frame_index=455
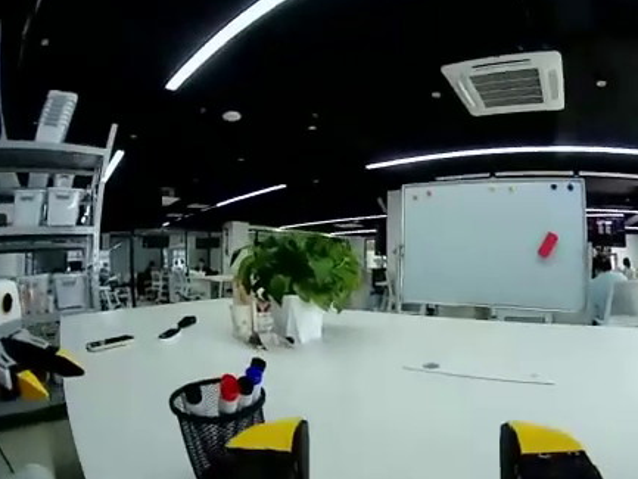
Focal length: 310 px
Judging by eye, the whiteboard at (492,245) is 4.0 ft from the camera.
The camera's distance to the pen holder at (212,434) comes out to 0.6 ft.
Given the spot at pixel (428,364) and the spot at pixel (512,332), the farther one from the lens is the spot at pixel (512,332).
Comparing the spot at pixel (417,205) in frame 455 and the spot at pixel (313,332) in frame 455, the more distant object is the spot at pixel (417,205) in frame 455.
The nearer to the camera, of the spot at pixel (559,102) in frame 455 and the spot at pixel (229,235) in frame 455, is the spot at pixel (559,102) in frame 455.
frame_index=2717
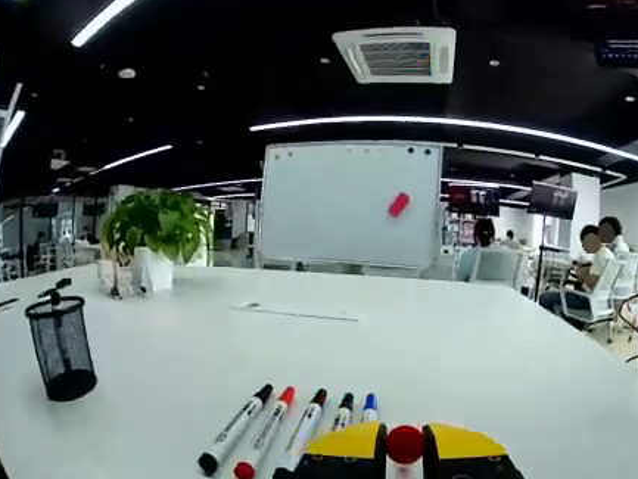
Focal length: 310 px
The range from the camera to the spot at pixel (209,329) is 1.7 ft.
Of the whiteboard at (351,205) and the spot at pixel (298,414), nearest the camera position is the spot at pixel (298,414).
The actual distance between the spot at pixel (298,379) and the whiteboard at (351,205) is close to 3.9 ft.
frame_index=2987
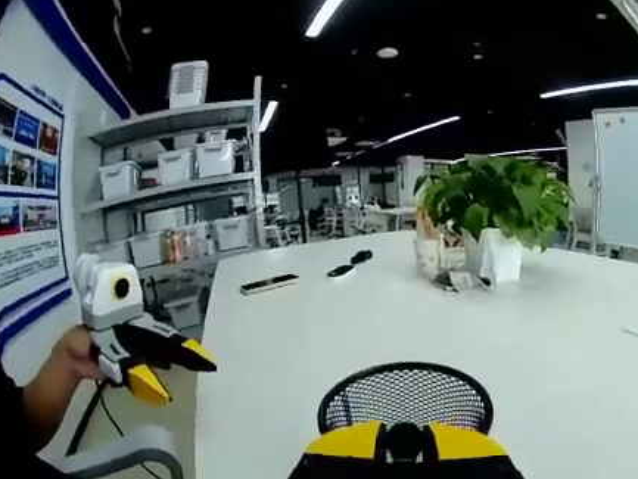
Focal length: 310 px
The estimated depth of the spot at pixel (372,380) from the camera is 0.6 ft.
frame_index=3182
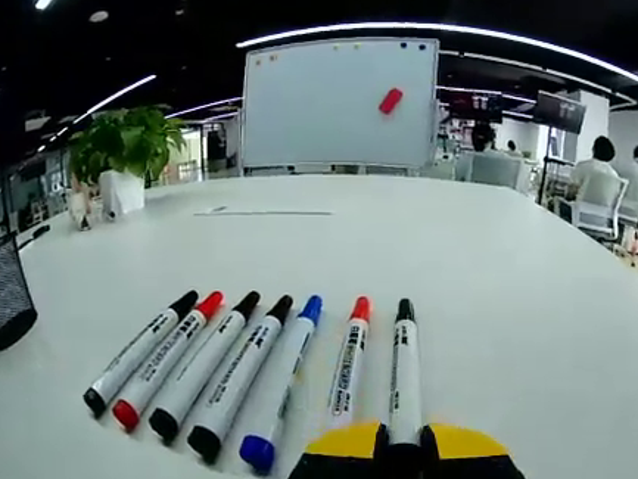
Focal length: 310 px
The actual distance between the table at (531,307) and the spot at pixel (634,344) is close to 0.3 ft.
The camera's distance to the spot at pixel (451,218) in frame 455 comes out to 4.5 ft.
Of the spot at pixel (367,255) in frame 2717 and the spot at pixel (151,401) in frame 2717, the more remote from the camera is the spot at pixel (367,255) in frame 2717.
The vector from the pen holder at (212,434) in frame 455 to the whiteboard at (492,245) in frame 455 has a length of 4.4 ft.
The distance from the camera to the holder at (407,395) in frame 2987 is 0.5 ft.
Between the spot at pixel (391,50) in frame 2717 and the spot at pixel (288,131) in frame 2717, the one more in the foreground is the spot at pixel (391,50) in frame 2717.
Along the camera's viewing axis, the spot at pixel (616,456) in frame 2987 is 0.4 ft out.
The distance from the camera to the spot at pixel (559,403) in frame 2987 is 0.7 ft.
